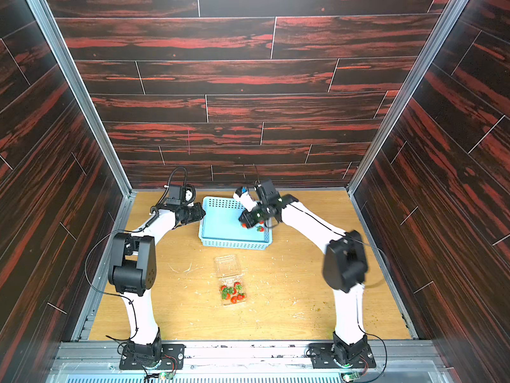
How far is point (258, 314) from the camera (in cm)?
83.9
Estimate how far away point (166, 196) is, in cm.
80.4
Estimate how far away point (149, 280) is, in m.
0.545
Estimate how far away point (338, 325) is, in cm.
65.5
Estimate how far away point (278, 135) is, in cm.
98.9
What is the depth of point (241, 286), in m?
0.890
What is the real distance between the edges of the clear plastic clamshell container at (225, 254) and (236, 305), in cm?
20.5
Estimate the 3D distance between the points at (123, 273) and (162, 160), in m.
0.698
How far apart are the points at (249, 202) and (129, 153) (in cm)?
62.4
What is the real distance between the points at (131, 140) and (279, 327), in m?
0.950
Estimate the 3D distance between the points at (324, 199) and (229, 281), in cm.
65.0
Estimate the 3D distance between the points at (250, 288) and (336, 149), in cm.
72.2
